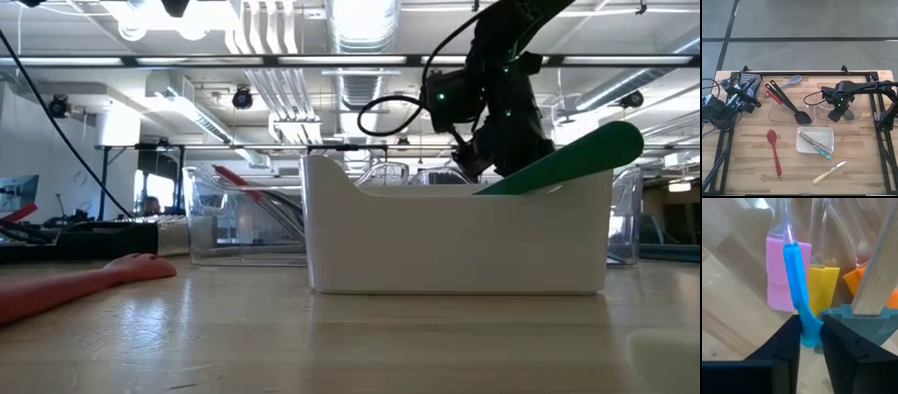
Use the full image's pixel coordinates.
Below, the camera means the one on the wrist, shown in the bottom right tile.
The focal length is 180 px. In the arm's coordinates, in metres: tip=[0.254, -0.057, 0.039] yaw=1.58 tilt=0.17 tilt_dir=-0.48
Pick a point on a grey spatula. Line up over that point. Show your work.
Grey spatula: pixel (863, 321)
Where the gripper would land: (813, 323)
Error right in the picture ≈ 0.031 m
Error up in the picture ≈ -0.003 m
Picture right, in the arm's axes = (cos(yaw), sin(yaw)) = (cos(1.58), sin(1.58)) = (-0.009, 1.000)
Picture up, in the arm's axes = (-sin(yaw), cos(yaw)) = (-1.000, -0.009)
Move = error right × picture right + error up × picture up = 0.031 × (-0.009, 1.000) + (-0.003) × (-1.000, -0.009) = (0.003, 0.031) m
Target = tip + move = (0.254, -0.057) + (0.003, 0.031) = (0.257, -0.026) m
Length of the move = √(0.003² + 0.031²) = 0.031 m
Lined up already (within 0.02 m)? 0.031 ≥ 0.02, so no
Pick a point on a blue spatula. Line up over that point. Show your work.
Blue spatula: pixel (797, 277)
Where the gripper would land: (813, 323)
Error right in the picture ≈ -0.011 m
Error up in the picture ≈ 0.030 m
Picture right, in the arm's axes = (cos(yaw), sin(yaw)) = (cos(1.58), sin(1.58)) = (-0.009, 1.000)
Picture up, in the arm's axes = (-sin(yaw), cos(yaw)) = (-1.000, -0.009)
Move = error right × picture right + error up × picture up = -0.011 × (-0.009, 1.000) + 0.030 × (-1.000, -0.009) = (-0.030, -0.011) m
Target = tip + move = (0.254, -0.057) + (-0.030, -0.011) = (0.224, -0.068) m
Length of the move = √((-0.030)² + (-0.011)²) = 0.032 m
Lined up already (within 0.02 m)? 0.032 ≥ 0.02, so no
